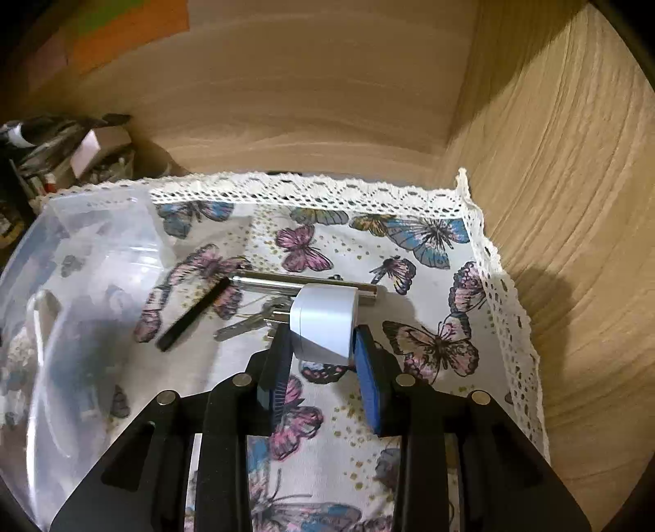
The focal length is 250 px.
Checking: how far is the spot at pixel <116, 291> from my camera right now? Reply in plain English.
Along the camera's viewing axis, the spot at pixel <116, 291> is 16.9 cm out.

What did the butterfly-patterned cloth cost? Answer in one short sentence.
I can't tell its price from a photo.

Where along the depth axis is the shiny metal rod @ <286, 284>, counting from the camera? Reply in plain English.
In this image, the depth of the shiny metal rod @ <286, 284> is roughly 18.4 cm.

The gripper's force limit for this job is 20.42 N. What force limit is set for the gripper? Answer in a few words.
20.42 N

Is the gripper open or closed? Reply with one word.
Open

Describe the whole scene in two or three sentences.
A dark two-fingered gripper reaches over a cloth printed with butterflies and edged with white lace, laid on a wood-grain surface. A white block-shaped item sits by the fingertips, with a metal rod, a key-like metal piece and a thin black item close by. A translucent plastic container is on the left, with some clutter behind it.

